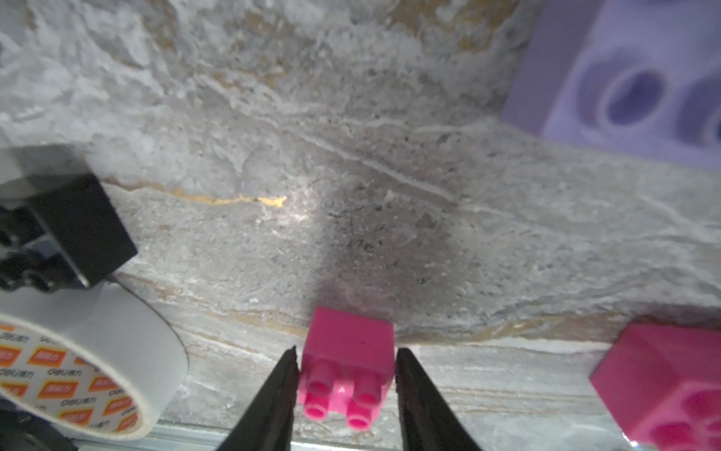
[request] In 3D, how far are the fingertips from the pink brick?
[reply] 0.5in
